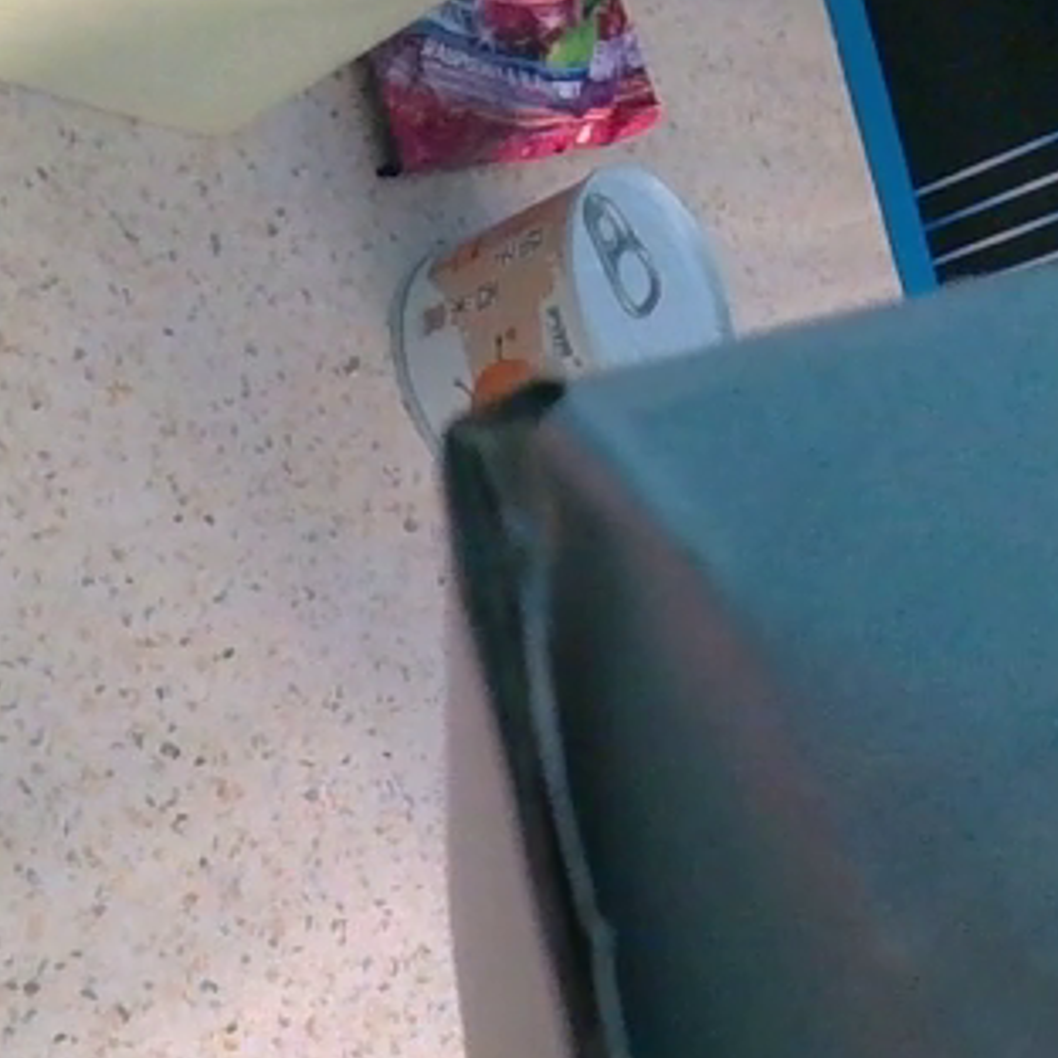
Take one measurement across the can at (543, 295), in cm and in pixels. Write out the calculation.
Physical size ≈ 9.3 cm
Edge pixels: (391, 347), (705, 240)
Apparent size = √((705 - 391)² + (347 - 240)²) = 332 px
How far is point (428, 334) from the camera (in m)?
0.353
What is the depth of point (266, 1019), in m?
0.296
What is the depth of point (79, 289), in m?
0.287
